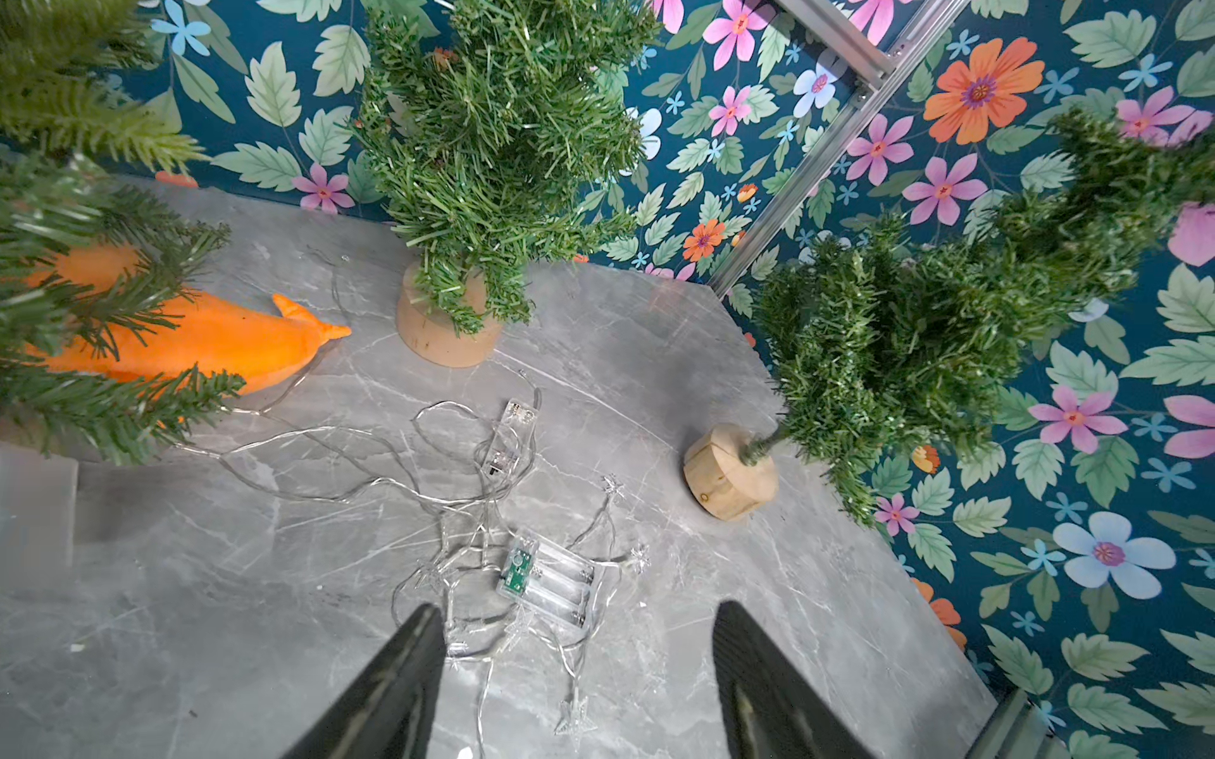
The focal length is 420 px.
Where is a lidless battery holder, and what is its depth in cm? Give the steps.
Pixel: (550, 578)
Edge pixels: (507, 558), (591, 601)
Apparent span = √((591 - 507)² + (601 - 558)²) = 94 px
True span ≈ 8.0 cm
Depth = focal length × true span / apparent span = 420 × 8.0 / 94 = 35.7 cm
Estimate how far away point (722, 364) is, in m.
0.71
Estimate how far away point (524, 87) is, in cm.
24.6
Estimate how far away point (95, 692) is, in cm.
21.3
